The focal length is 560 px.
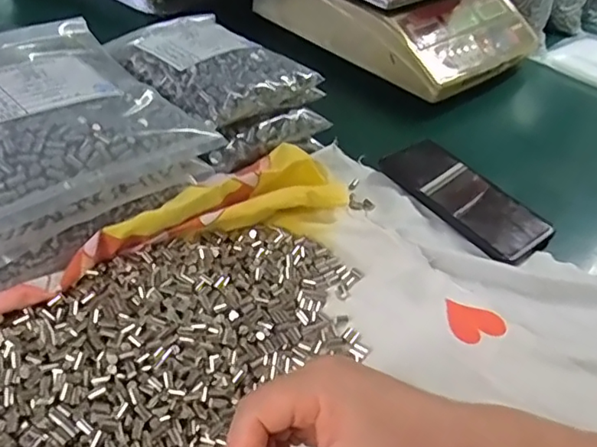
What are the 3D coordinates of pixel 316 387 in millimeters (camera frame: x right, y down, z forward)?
(8, 75, 255)

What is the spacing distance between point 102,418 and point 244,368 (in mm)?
92

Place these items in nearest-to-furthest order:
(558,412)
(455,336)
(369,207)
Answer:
(558,412) → (455,336) → (369,207)

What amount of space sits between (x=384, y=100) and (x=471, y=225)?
25.7cm

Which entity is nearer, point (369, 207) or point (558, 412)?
point (558, 412)

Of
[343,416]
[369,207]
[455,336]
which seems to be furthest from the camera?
[369,207]

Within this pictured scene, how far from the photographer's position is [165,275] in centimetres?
40.6

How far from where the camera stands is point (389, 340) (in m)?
0.407

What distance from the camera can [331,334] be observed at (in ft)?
1.332

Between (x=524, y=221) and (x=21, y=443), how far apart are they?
431 mm

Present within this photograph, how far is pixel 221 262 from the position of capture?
0.428 m

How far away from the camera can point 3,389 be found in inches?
12.68

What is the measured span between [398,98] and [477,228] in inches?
10.00

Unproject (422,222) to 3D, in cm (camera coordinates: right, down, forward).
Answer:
(11.4, -0.1, 51.3)

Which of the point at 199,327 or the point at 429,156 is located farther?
the point at 429,156

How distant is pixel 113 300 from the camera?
38.5 cm

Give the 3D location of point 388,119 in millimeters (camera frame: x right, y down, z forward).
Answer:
(114, -131, 710)

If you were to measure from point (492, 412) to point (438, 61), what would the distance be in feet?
1.661

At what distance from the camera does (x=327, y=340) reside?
1.317 ft

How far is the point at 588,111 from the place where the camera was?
78.7cm

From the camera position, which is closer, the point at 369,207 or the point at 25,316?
the point at 25,316

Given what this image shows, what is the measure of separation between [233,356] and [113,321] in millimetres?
81

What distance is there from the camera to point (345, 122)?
731 mm
